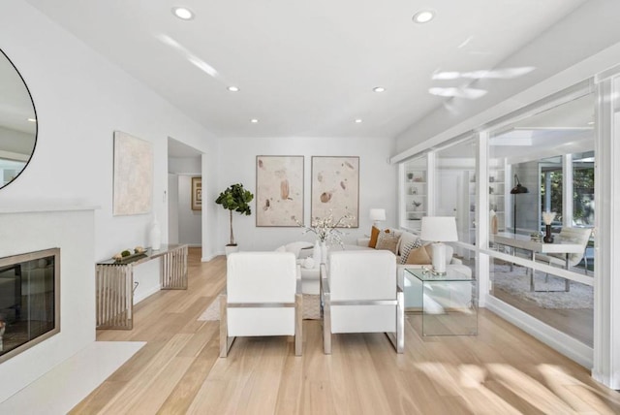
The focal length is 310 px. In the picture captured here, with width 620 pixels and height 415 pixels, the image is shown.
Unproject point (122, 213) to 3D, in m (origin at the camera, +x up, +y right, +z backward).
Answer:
(-0.07, -2.12, -3.52)

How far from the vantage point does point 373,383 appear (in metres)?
2.17

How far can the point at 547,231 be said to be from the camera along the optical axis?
9.21 feet

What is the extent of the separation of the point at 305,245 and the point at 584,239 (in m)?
3.88

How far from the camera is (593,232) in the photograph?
2287 mm

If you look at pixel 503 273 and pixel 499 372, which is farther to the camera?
pixel 503 273

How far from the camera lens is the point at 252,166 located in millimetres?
7082

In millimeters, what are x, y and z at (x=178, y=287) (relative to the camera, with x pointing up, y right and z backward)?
(-1145, -1881, -4461)

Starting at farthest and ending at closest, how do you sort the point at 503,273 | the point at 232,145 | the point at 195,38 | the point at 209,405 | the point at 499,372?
the point at 232,145, the point at 503,273, the point at 195,38, the point at 499,372, the point at 209,405

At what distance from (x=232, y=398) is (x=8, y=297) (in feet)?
5.54

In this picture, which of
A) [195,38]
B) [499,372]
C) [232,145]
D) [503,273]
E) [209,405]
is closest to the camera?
[209,405]

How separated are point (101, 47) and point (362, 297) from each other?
334cm

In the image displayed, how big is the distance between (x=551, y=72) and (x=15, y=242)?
424 cm

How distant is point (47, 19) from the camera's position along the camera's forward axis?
2.51 metres

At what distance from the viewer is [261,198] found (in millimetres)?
7074

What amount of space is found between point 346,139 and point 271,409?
5.99 m

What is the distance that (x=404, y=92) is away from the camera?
4.14 metres

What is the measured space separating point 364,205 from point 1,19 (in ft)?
20.1

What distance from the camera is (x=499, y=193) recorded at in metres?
3.52

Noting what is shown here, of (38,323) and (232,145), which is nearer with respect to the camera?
(38,323)

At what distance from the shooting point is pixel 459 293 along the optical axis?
12.2 ft

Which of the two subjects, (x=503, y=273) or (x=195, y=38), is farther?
(x=503, y=273)

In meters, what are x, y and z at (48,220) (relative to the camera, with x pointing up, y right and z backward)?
(-0.10, -1.97, -2.35)
